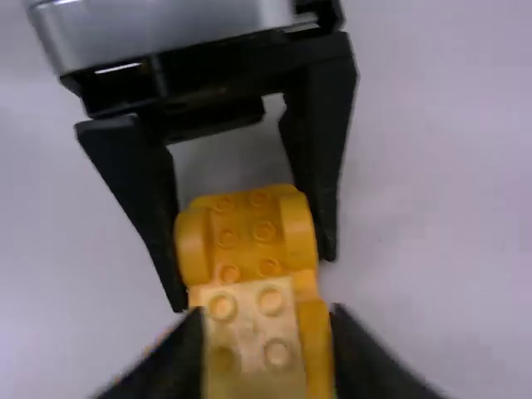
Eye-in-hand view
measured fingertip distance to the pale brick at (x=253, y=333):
11 millimeters
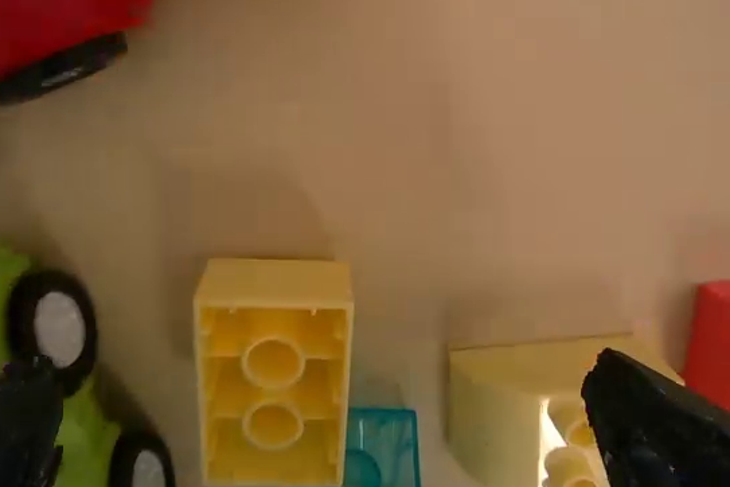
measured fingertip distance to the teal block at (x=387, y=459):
51 millimeters
